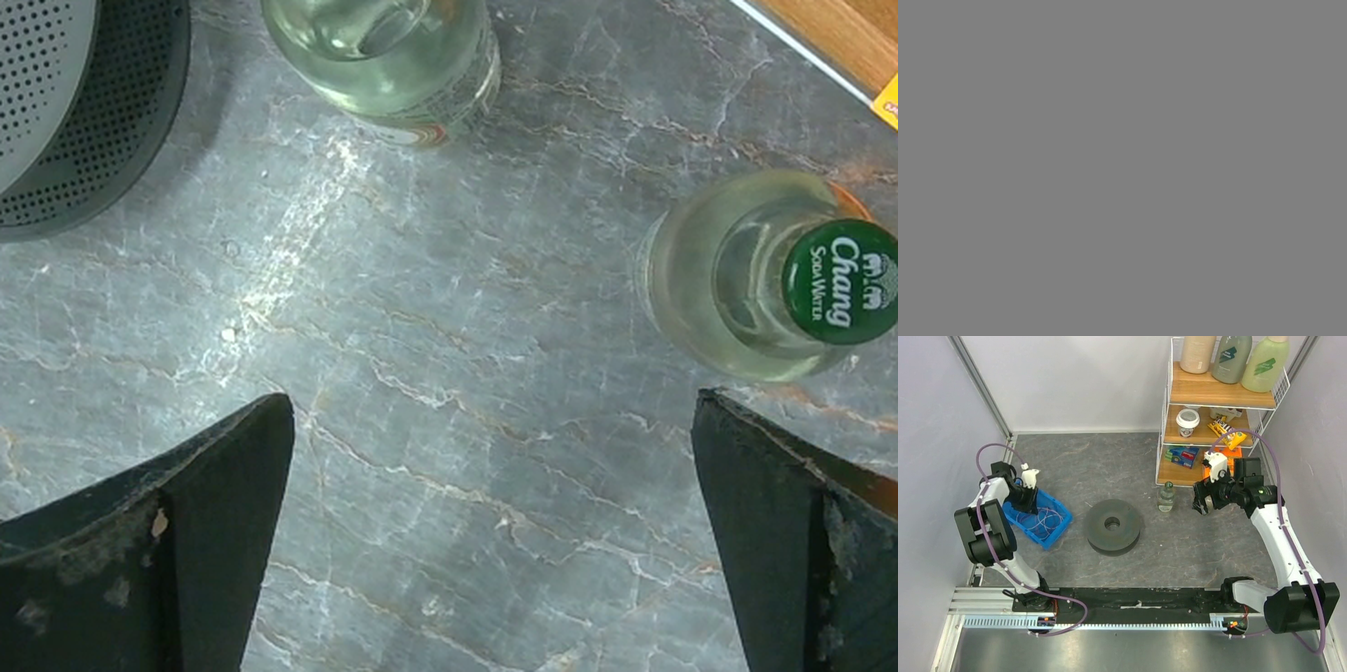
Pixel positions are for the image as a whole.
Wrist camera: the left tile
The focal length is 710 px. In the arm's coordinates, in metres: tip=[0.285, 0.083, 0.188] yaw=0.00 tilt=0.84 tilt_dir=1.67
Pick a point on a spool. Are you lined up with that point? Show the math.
Spool: at (31, 53)
Going straight down, the gripper lands at: (530, 346)
Error right in the picture ≈ -0.186 m
Error up in the picture ≈ 0.117 m
Picture right, in the arm's axes = (cos(yaw), sin(yaw)) = (cos(0.00), sin(0.00)) = (1.000, 0.000)
Picture up, in the arm's axes = (-sin(yaw), cos(yaw)) = (0.000, 1.000)
Move = error right * picture right + error up * picture up = -0.186 * (1.000, 0.000) + 0.117 * (0.000, 1.000) = (-0.186, 0.117) m
Target = tip + move = (0.285, 0.083) + (-0.186, 0.117) = (0.099, 0.200) m
Distance to move = sqrt((-0.186)^2 + 0.117^2) = 0.220 m
Lined up (within 0.02 m)? 0.220 >= 0.02, so no
